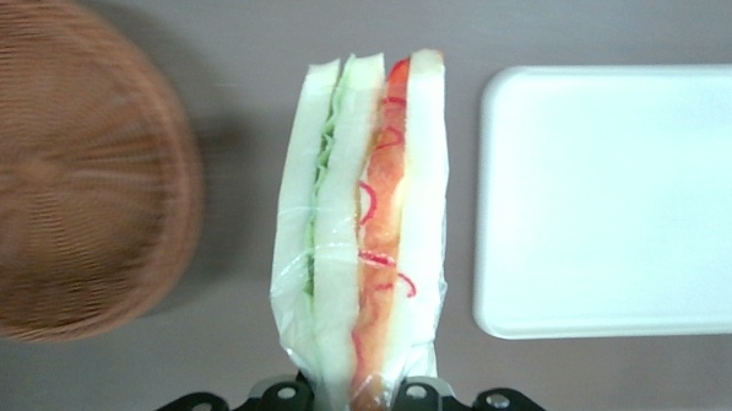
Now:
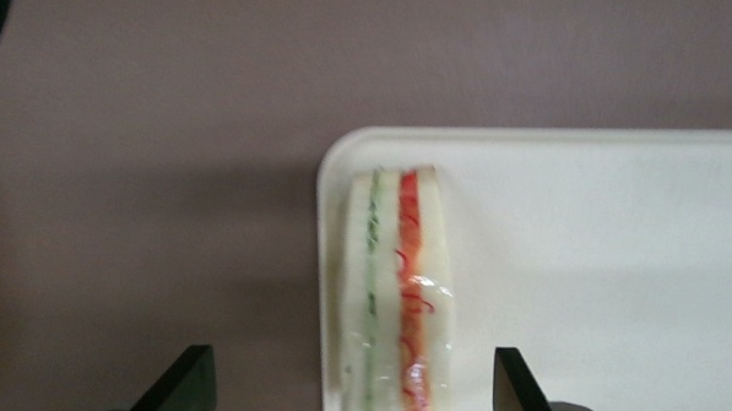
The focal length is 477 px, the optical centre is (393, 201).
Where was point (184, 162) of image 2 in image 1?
hidden
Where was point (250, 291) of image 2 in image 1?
hidden
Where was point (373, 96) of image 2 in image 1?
[519, 41]
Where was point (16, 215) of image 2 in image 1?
[267, 129]
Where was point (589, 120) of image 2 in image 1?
[658, 56]
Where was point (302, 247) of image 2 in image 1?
[466, 145]
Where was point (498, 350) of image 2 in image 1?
on the gripper
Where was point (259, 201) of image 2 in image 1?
hidden
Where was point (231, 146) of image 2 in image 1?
hidden
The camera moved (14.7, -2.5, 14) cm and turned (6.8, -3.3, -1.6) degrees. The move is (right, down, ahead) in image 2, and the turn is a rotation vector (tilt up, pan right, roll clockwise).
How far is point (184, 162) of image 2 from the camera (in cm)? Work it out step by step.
Same point in image 1: hidden, so can't triangulate
Estimated depth ≈ 28.5 cm
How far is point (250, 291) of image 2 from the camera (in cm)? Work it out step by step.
Same point in image 1: hidden, so can't triangulate
Estimated depth ≈ 29.6 cm
